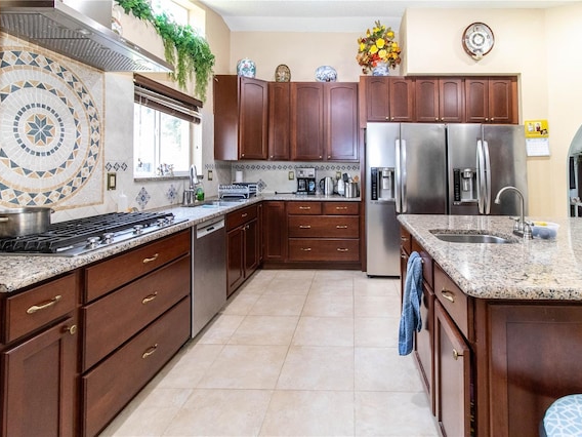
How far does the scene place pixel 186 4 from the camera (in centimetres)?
421

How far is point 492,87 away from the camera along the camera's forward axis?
4.65m

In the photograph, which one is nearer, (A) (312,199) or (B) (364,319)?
(B) (364,319)

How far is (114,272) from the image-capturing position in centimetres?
166

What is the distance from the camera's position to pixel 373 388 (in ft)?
6.97

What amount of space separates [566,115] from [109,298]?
509 cm

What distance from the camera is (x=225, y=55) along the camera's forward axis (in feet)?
17.2

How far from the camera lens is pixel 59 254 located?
142cm

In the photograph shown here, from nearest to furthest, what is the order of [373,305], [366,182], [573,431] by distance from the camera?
[573,431] → [373,305] → [366,182]

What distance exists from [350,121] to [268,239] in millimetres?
1831

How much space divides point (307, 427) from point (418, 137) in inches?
136

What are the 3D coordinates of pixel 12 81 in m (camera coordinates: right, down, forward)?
(-1.38, -0.68, 1.89)

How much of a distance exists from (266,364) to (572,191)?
372 inches

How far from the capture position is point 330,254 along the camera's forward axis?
15.8 feet

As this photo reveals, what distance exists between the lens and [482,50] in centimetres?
462

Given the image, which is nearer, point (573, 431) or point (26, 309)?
point (573, 431)

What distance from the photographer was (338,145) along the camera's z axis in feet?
16.5

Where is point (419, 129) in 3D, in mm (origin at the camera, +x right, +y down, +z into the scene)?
(1424, -985, 4388)

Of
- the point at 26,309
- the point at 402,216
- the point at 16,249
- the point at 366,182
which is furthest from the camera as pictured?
the point at 366,182

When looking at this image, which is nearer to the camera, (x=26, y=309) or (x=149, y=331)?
(x=26, y=309)

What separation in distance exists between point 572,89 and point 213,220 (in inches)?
170

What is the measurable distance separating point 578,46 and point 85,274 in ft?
17.8

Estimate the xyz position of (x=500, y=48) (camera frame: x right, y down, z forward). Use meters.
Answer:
(2.44, -1.98, 4.64)
